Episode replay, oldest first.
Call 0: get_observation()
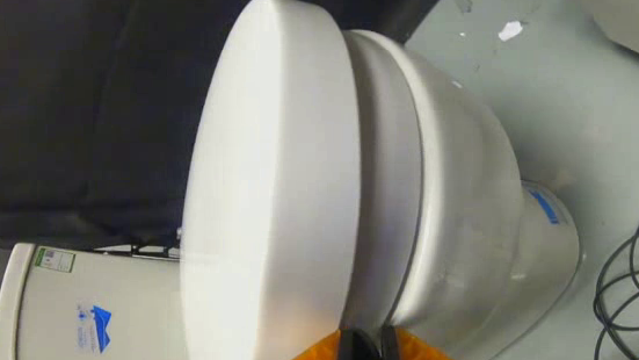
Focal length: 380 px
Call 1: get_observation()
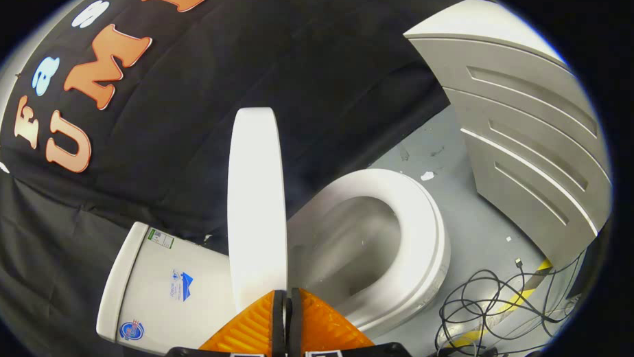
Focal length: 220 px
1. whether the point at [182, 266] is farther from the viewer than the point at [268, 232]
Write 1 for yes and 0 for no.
1
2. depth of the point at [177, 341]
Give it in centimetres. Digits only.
24.6
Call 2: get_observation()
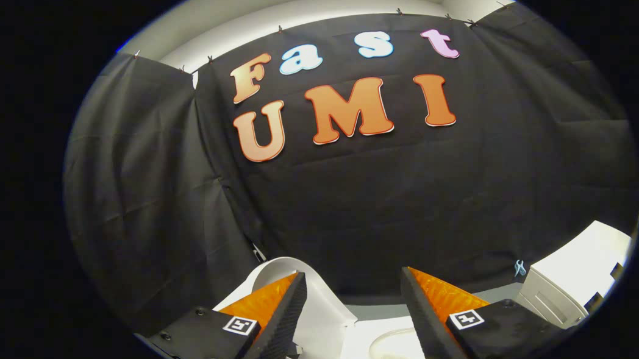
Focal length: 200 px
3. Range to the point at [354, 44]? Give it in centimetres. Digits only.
88.4
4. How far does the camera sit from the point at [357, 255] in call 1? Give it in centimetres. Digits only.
53.9
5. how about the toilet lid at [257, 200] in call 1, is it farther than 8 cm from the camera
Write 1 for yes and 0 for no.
1
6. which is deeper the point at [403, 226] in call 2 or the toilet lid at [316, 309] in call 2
point at [403, 226] in call 2
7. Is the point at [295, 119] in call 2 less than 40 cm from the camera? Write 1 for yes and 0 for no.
0
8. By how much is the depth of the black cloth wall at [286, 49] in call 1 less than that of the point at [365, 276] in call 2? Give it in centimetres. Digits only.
30.3
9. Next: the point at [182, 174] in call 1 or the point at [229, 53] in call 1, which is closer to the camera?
point at [229, 53] in call 1
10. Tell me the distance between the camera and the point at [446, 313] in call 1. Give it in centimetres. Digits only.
46.9
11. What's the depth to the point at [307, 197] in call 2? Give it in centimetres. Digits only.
103.1
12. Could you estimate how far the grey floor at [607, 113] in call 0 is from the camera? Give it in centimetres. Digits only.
43.8
